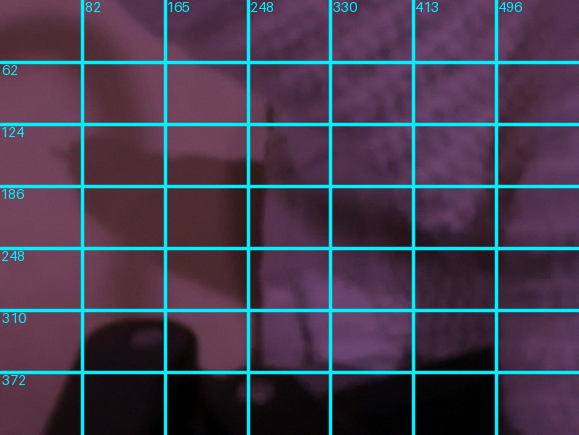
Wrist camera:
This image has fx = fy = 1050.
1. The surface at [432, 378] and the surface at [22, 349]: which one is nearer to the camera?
The surface at [432, 378].
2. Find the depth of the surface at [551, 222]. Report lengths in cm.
11.8cm.
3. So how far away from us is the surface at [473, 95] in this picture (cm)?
13.6cm.
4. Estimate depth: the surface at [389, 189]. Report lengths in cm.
14.3cm.
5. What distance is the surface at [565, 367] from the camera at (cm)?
11.7cm.
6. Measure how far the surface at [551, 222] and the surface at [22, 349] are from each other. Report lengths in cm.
8.6cm.
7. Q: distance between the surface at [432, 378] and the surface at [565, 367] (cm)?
1.6cm.
